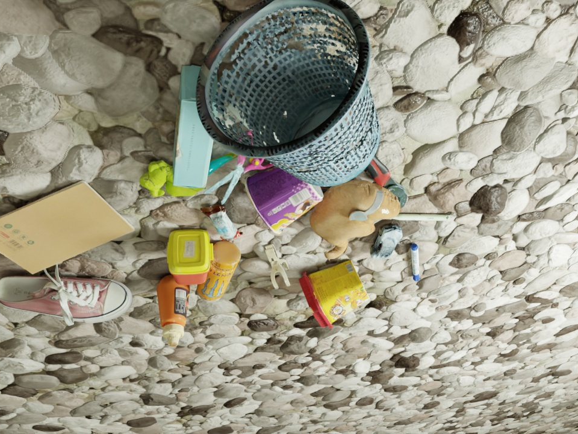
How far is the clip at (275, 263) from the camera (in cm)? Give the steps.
Edges: (268, 244), (278, 288)
Real span ≈ 9.6 cm
Span in pixels = √((278 - 268)² + (288 - 244)²) = 45 px
Focal length ≈ 550 px
Depth = focal length · real span / span in pixels = 550 · 9.6 / 45 = 117.3 cm
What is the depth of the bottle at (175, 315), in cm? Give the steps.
Edges: (172, 275), (172, 346)
Real span ≈ 14.3 cm
Span in pixels = 346 - 275 = 71 px
Depth = focal length · real span / span in pixels = 550 · 14.3 / 71 = 110.8 cm
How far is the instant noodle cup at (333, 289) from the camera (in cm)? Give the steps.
Edges: (305, 273), (330, 327)
Real span ≈ 13.3 cm
Span in pixels = √((330 - 305)² + (327 - 273)²) = 60 px
Depth = focal length · real span / span in pixels = 550 · 13.3 / 60 = 121.9 cm
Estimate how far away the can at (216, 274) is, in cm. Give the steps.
Edges: (229, 241), (208, 300)
Real span ≈ 12.7 cm
Span in pixels = √((229 - 208)² + (300 - 241)²) = 63 px
Depth = focal length · real span / span in pixels = 550 · 12.7 / 63 = 110.9 cm
